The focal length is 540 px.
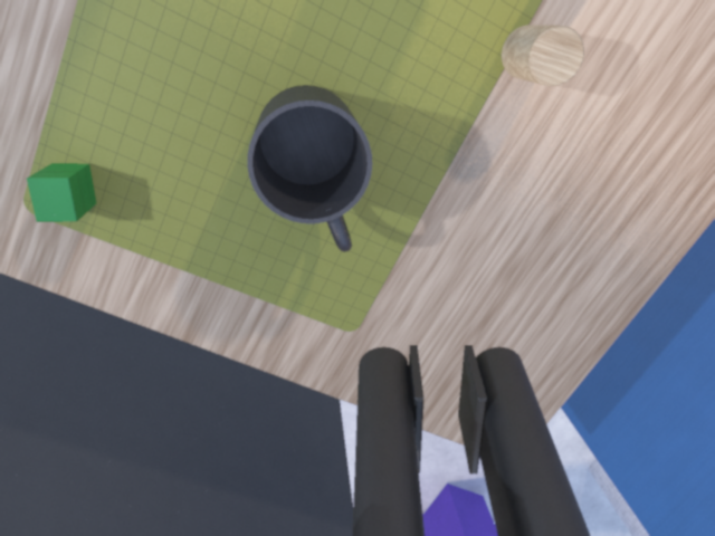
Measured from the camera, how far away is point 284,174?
39.8 centimetres

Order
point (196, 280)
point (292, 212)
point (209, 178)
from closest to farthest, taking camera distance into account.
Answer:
point (292, 212), point (209, 178), point (196, 280)

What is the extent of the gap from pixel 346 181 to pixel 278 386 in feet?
2.418

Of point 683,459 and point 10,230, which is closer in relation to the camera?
point 10,230

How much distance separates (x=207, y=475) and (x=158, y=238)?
18.86 inches

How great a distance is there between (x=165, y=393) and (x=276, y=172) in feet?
1.952

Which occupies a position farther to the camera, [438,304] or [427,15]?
[438,304]

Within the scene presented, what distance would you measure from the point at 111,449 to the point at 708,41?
0.788 meters

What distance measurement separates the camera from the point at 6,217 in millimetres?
394

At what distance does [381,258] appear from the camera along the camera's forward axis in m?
0.440

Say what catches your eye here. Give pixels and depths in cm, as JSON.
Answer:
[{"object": "cylinder", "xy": [543, 54], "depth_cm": 33.6}, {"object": "mug", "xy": [310, 159], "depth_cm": 39.6}, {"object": "block", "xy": [62, 192], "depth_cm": 35.0}]

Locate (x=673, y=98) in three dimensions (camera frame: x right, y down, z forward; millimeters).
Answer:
(241, -129, 411)

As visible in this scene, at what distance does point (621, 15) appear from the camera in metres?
0.382

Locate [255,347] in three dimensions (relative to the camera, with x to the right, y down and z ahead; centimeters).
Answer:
(-8.8, 6.9, 46.2)

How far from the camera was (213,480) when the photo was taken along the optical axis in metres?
0.763

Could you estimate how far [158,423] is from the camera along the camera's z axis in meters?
0.802

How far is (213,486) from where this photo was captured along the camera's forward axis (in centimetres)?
75.5

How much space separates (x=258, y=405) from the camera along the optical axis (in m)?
0.954
